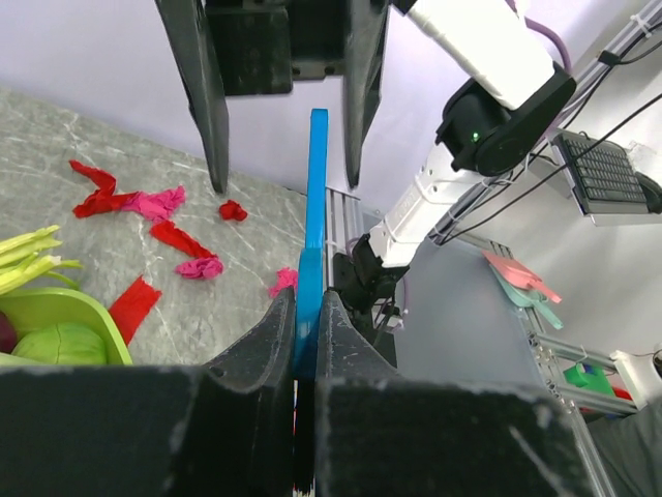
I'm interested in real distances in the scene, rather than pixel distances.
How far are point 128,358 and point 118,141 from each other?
454 mm

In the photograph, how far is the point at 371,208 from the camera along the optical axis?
3.102 feet

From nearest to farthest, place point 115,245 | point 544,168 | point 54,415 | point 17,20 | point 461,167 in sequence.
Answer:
point 54,415 → point 461,167 → point 115,245 → point 17,20 → point 544,168

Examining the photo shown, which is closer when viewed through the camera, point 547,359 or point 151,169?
point 151,169

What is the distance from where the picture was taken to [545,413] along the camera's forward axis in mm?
37

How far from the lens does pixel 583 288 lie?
4.253ft

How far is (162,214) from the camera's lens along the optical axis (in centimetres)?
63.8

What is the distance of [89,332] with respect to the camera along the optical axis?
408 mm

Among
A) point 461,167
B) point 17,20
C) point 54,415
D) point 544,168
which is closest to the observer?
point 54,415

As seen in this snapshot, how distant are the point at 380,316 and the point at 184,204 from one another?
0.390m

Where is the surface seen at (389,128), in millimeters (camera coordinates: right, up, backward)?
(119, 242, -801)

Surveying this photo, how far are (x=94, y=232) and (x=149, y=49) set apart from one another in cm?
32.6

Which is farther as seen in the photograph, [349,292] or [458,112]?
[349,292]

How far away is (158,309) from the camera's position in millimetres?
554

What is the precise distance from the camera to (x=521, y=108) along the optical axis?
40.2 centimetres

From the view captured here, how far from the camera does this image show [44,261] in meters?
0.376

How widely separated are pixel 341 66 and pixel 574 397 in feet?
2.940

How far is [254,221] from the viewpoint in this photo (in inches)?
29.36

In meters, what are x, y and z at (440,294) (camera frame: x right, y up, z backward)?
(0.236, -0.093, -0.864)

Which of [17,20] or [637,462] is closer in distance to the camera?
[17,20]

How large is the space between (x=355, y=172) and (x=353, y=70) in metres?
0.045

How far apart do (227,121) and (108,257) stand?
1.446ft

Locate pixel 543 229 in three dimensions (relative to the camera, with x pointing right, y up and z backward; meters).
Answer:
(0.581, 0.059, -1.093)
